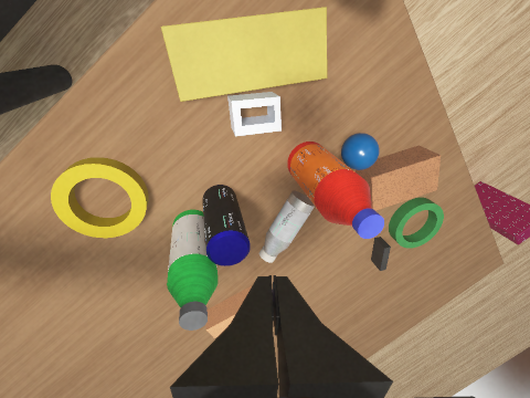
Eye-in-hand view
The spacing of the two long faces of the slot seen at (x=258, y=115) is 0.02m.
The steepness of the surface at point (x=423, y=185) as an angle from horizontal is 0 degrees.
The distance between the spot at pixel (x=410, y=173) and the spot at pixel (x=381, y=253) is 0.18m.
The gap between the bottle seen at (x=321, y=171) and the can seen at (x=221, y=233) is 0.09m.
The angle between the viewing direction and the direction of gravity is 31 degrees.
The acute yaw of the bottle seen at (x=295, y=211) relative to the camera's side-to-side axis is 61 degrees.
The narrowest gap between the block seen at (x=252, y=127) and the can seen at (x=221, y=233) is 0.09m.
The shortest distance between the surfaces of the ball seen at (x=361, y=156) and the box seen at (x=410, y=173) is 0.01m.
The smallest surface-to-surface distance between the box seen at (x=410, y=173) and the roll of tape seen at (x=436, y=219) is 0.05m.
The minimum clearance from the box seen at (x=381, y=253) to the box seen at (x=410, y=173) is 0.11m.
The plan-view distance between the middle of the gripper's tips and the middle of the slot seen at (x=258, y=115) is 0.05m.
